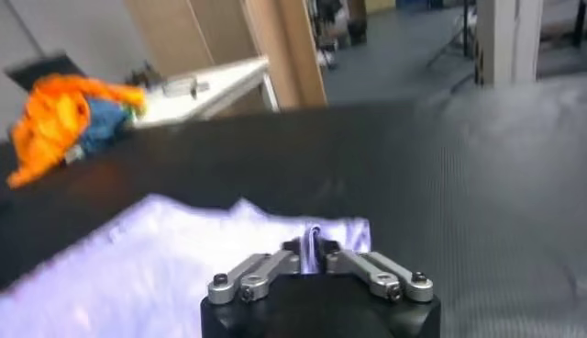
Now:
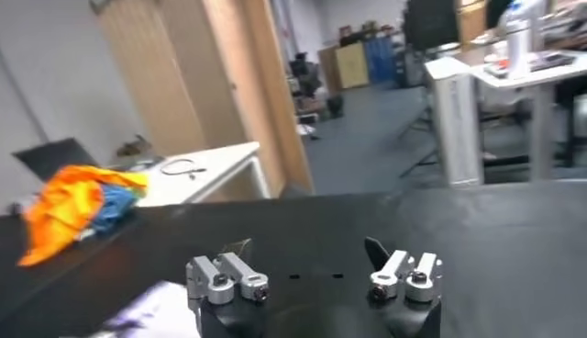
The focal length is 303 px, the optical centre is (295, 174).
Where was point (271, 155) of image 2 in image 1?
[285, 82]
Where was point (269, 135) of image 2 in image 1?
[282, 56]
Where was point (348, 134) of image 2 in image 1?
[371, 61]
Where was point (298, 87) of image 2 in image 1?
[316, 10]
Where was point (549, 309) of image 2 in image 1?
out of view
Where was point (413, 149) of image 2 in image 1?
[443, 76]
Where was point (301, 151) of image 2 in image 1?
[319, 76]
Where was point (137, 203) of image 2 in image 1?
[130, 122]
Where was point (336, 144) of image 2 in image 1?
[356, 72]
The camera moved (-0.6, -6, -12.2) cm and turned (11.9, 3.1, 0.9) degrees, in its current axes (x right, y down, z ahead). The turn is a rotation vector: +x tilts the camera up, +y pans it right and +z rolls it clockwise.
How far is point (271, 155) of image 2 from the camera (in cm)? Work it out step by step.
In image 1: (285, 82)
Lens distortion: small
With the camera's turn undone = (285, 82) rotated by (-11.9, -3.1, -0.9) degrees = (268, 148)
Parallax in y = 148 - 155 = -7 px, too small to triangulate
Estimated depth: about 244.8 cm
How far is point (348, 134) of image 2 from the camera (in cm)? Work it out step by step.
In image 1: (371, 61)
Lens distortion: small
With the camera's turn undone = (371, 61) rotated by (-11.9, -3.1, -0.9) degrees = (349, 128)
Parallax in y = 128 - 134 = -6 px, too small to triangulate
Estimated depth: about 399.5 cm
